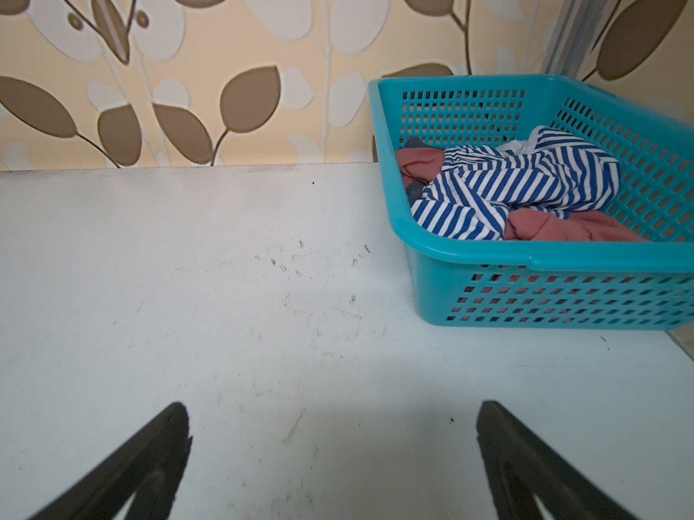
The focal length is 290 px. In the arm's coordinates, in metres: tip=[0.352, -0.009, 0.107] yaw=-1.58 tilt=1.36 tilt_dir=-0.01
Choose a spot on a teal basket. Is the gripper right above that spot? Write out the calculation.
Teal basket: at (659, 284)
Where the gripper would land: (329, 504)
Gap right in the picture: about 0.193 m
Gap up in the picture: about 0.076 m
Picture right, in the arm's axes = (cos(yaw), sin(yaw)) = (cos(-1.58), sin(-1.58)) = (-0.009, -1.000)
Picture up, in the arm's axes = (-sin(yaw), cos(yaw)) = (1.000, -0.009)
Move = gap right * picture right + gap up * picture up = 0.193 * (-0.009, -1.000) + 0.076 * (1.000, -0.009) = (0.074, -0.194) m
New position = tip + move = (0.352, -0.009) + (0.074, -0.194) = (0.426, -0.203) m
Length of the move = sqrt(0.074^2 + (-0.194)^2) = 0.208 m
Lined up (within 0.02 m)? 0.208 >= 0.02, so no
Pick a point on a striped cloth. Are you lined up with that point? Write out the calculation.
Striped cloth: at (552, 174)
Where the gripper would land: (329, 504)
Gap right in the picture: about 0.211 m
Gap up in the picture: about 0.211 m
Picture right, in the arm's axes = (cos(yaw), sin(yaw)) = (cos(-1.58), sin(-1.58)) = (-0.009, -1.000)
Picture up, in the arm's axes = (-sin(yaw), cos(yaw)) = (1.000, -0.009)
Move = gap right * picture right + gap up * picture up = 0.211 * (-0.009, -1.000) + 0.211 * (1.000, -0.009) = (0.209, -0.213) m
New position = tip + move = (0.352, -0.009) + (0.209, -0.213) = (0.561, -0.222) m
Length of the move = sqrt(0.209^2 + (-0.213)^2) = 0.298 m
Lined up (within 0.02 m)? 0.298 >= 0.02, so no
